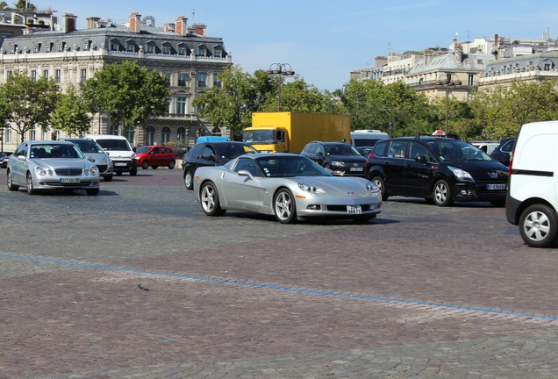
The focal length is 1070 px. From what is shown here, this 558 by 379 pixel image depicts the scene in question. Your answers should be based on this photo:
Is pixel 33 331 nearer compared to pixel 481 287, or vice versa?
pixel 33 331

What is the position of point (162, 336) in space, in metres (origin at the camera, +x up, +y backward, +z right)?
(-1.09, -7.94, -0.86)

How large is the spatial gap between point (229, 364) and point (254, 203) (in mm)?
12715

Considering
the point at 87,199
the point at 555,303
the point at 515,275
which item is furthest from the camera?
the point at 87,199

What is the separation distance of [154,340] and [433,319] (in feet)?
7.70

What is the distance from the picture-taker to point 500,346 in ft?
24.7

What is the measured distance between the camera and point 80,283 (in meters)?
10.8

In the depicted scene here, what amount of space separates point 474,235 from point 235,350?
32.6 ft

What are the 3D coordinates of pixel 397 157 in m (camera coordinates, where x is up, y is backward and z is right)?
(0.77, -25.94, 2.85)

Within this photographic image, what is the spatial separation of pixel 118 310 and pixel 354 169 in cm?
2672

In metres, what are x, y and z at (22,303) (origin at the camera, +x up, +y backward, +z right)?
(-1.01, -9.53, -2.28)

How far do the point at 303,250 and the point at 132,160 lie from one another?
1296 inches

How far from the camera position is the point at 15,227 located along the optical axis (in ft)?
58.7

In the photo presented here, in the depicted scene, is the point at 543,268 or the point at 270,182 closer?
the point at 543,268

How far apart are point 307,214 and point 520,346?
35.8ft

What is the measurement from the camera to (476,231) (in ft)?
57.8

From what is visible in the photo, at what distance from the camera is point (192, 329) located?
8242 mm

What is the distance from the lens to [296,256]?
44.3 feet

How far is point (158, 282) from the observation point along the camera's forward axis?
432 inches

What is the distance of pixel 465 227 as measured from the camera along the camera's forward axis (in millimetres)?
18328

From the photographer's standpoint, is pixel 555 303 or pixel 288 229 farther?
pixel 288 229

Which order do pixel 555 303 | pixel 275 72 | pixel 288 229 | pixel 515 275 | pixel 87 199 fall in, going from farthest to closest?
pixel 275 72
pixel 87 199
pixel 288 229
pixel 515 275
pixel 555 303

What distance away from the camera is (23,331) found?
26.7ft
